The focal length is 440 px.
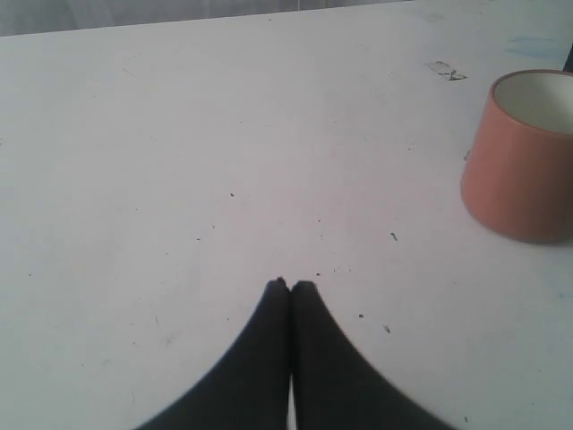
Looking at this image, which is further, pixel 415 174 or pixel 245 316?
pixel 415 174

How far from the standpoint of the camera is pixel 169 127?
420 millimetres

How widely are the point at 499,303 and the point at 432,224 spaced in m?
0.068

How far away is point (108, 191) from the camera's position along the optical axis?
0.347 meters

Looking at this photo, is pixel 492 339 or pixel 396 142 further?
pixel 396 142

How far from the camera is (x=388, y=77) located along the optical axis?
480 millimetres

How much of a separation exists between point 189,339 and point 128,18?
61.2 cm

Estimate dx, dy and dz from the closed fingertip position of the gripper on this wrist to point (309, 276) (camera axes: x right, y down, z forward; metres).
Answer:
(0.013, 0.018, 0.153)

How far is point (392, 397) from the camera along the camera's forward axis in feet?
0.219

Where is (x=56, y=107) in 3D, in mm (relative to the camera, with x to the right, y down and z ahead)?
(-236, -90, 460)

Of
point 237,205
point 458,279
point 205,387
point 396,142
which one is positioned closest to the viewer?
point 205,387

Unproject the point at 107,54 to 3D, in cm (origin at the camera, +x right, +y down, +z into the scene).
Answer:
(-22.8, -18.2, 57.3)

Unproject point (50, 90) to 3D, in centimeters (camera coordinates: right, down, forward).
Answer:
(-26.1, -11.7, 49.6)

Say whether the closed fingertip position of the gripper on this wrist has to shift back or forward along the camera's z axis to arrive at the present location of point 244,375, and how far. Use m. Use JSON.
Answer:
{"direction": "back", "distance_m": 0.047}

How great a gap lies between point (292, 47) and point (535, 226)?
383mm

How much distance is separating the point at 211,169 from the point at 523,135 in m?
0.225

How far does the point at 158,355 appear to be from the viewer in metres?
0.236

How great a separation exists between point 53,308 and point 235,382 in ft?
0.768

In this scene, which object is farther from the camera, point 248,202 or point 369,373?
point 248,202

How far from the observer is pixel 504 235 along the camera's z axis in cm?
29.2

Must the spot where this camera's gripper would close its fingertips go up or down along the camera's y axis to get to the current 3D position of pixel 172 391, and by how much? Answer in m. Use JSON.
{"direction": "down", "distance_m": 0.066}

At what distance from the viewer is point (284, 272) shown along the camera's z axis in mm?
276

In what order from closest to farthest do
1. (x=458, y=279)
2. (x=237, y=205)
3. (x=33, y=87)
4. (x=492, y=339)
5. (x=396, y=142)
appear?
(x=492, y=339) < (x=458, y=279) < (x=237, y=205) < (x=396, y=142) < (x=33, y=87)

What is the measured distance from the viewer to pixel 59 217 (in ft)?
1.070

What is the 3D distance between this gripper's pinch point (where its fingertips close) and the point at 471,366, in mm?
149

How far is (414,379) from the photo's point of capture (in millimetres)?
220

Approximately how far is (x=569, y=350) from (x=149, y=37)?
1.950 feet
